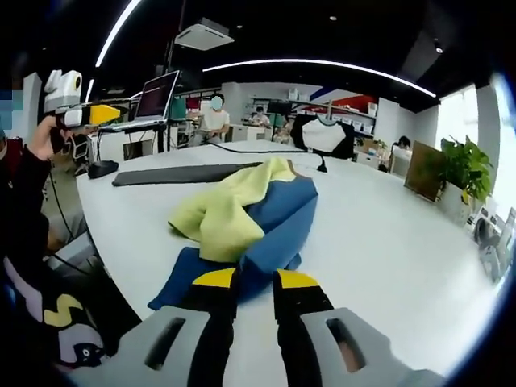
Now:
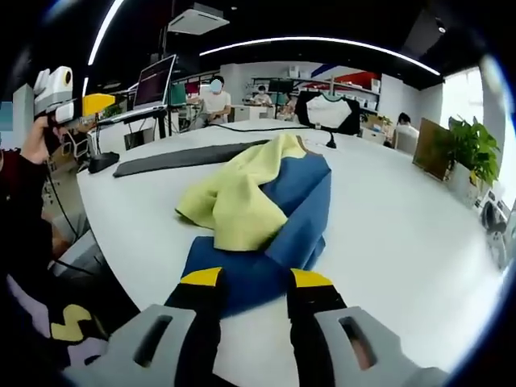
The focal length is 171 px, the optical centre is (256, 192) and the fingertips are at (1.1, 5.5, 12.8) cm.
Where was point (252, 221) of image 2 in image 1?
[234, 237]
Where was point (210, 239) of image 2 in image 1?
[196, 250]
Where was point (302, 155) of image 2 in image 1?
[291, 178]
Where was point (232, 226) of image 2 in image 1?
[216, 240]
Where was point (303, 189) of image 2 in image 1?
[287, 211]
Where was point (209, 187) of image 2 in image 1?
[199, 204]
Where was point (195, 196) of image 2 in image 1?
[186, 211]
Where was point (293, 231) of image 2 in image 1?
[270, 248]
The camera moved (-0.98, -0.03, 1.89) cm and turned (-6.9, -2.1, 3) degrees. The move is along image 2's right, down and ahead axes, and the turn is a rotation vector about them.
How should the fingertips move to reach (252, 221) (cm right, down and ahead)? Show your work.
Same point in image 1: (234, 237)
Lens distortion: small
Corrected for the turn = (234, 237) rotated by (6.9, 2.1, -3) degrees = (243, 216)
Disparity in x = 243 − 252 = -9 px, too small to triangulate
Depth by eye ≈ 13.6 cm
Right of the camera = (x − centre x) × depth / focal length = (252 − 256) × 13.6 / 171 = -0.3 cm
Down from the camera = (y − centre y) × depth / focal length = (221 − 192) × 13.6 / 171 = 2.3 cm
Offset = (right, down, depth) − fingertips = (-0.3, 2.3, 13.6) − (1.1, 5.5, 12.8) = (-1.4, -3.2, 0.8) cm
Between the fingers? no
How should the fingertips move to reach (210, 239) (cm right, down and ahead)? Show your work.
Same point in image 1: (196, 250)
Lens distortion: small
Corrected for the turn = (196, 250) rotated by (6.9, 2.1, -3) degrees = (207, 230)
Disparity in y = 230 − 239 = -9 px, too small to triangulate
Depth by eye ≈ 14.5 cm
Right of the camera ≈ -4.1 cm
Down from the camera ≈ 4.2 cm
Offset = (right, down, depth) − fingertips = (-4.1, 4.2, 14.5) − (1.1, 5.5, 12.8) = (-5.2, -1.3, 1.7) cm
Between the fingers? no
